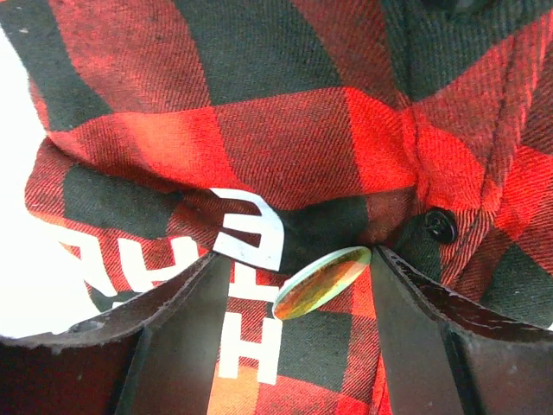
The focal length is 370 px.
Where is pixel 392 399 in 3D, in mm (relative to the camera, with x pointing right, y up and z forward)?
(34, -56, 107)

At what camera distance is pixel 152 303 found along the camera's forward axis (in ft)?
0.299

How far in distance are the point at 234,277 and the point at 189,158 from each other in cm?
5.8

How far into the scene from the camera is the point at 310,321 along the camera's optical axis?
158 mm

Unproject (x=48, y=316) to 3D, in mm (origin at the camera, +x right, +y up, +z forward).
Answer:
(-128, -61, 219)

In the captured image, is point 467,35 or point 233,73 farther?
point 233,73

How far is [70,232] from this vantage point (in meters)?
0.148

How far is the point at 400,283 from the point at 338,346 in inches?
2.74

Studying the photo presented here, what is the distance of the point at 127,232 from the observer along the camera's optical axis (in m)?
0.143

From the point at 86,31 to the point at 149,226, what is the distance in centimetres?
6.6

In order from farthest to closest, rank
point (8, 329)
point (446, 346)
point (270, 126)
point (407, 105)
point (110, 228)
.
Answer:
1. point (8, 329)
2. point (110, 228)
3. point (270, 126)
4. point (407, 105)
5. point (446, 346)

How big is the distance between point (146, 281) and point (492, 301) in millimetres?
126

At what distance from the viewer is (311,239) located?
0.137 meters

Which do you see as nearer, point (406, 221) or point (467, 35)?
point (467, 35)

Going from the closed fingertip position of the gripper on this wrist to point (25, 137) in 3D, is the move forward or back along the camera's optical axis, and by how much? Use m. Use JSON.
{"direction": "forward", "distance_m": 0.050}

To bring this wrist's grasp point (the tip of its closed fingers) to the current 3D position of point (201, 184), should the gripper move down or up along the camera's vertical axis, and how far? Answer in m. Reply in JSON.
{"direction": "up", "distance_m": 0.027}

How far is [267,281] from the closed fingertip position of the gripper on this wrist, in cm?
1.7

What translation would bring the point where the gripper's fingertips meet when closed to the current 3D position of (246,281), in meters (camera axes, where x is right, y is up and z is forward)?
(-0.022, -0.012, 0.010)

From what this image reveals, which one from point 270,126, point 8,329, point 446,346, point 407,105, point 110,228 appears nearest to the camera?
point 446,346

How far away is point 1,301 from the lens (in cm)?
22.6

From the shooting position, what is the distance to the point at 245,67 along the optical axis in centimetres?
10.5

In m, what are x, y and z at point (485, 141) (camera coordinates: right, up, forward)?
(0.048, 0.015, 0.082)

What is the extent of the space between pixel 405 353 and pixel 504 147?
0.181 feet

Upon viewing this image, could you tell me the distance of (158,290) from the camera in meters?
0.102

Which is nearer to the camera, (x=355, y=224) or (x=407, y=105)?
(x=407, y=105)

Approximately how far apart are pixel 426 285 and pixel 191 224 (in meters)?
0.084

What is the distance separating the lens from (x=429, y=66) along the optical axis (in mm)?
78
